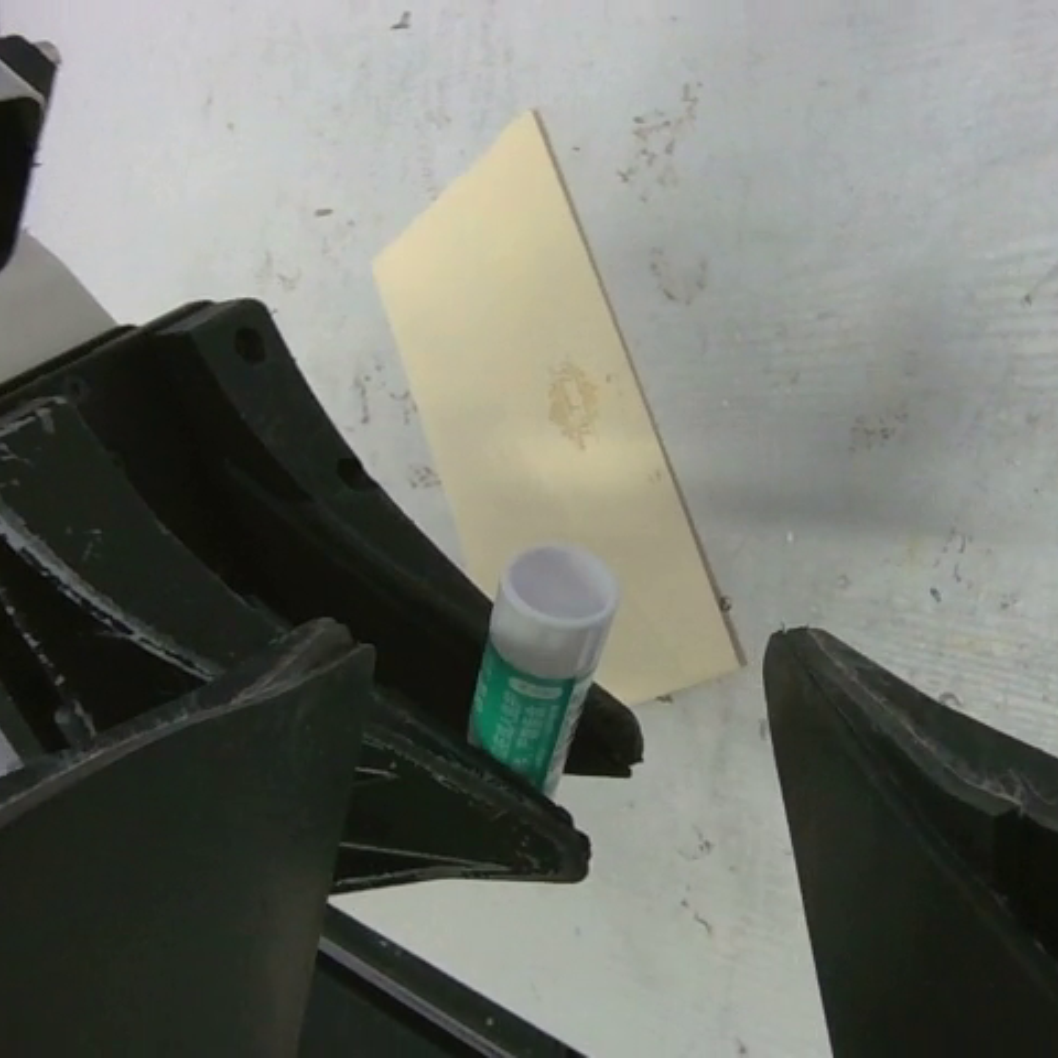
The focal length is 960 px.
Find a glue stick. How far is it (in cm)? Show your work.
Location: (558, 594)
Edge pixels: (488, 646), (592, 681)
Size in the image = sqrt((592 - 488)**2 + (681 - 646)**2) = 110 px
Actual size ~ 1.8 cm
Depth = focal length * actual size / size in the image = 960 * 1.8 / 110 = 15.7 cm
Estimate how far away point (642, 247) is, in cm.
33.3
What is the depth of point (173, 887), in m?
0.08
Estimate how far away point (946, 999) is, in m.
0.08
